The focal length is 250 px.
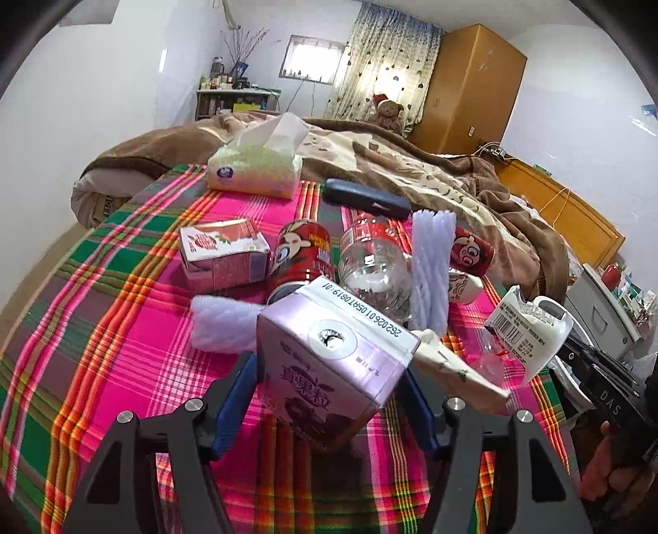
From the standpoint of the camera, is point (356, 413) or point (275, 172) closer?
point (356, 413)

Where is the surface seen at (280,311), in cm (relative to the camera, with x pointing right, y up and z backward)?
(-1.6, -0.8, -8.9)

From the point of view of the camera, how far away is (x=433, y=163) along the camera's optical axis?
135.6 centimetres

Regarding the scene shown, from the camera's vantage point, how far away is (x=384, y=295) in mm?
180

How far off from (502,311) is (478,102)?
220.6 centimetres

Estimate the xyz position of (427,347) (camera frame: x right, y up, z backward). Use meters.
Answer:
(0.065, -0.038, -0.150)

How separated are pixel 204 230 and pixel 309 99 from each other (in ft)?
8.51

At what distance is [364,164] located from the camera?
2.835 ft

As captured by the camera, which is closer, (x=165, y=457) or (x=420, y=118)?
(x=165, y=457)

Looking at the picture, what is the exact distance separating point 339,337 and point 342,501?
0.337ft

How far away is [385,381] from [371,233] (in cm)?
15.3

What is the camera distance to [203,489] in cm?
3.9

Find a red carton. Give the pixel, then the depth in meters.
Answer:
(224, 255), 0.179 meters

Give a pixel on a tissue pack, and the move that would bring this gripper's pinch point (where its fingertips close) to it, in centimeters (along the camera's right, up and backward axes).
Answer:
(255, 164), offset (-9.9, 20.9, -18.8)

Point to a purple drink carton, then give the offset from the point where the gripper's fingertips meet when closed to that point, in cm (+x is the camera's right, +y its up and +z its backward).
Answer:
(333, 362), offset (0.3, 1.1, 5.1)

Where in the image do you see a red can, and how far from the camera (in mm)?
(304, 255), 177 mm

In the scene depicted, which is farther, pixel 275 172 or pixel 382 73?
pixel 382 73

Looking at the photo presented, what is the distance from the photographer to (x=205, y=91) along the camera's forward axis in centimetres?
152.4

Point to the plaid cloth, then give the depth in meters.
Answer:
(123,312), 0.153 meters

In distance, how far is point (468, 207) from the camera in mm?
749

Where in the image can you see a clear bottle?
(374,263)

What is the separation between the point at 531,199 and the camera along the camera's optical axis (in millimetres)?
1171

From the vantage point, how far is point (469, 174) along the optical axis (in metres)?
1.33
